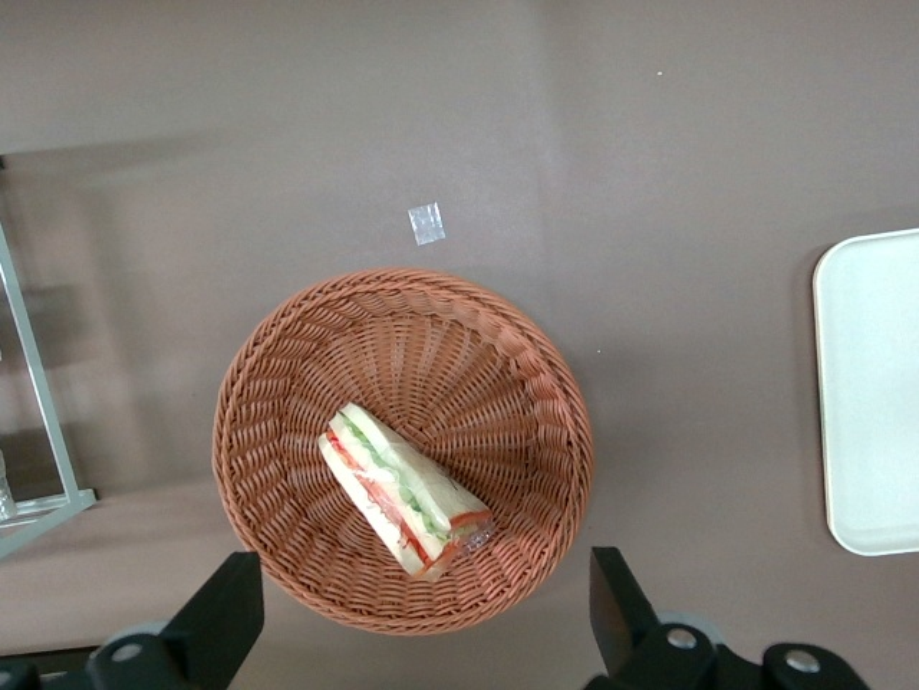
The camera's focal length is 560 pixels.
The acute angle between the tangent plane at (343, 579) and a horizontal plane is 63 deg.
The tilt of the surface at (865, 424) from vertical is 89 deg.
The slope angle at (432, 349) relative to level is 1 deg.
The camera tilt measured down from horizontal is 82 deg.
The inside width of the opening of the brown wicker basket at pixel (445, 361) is 11 inches.
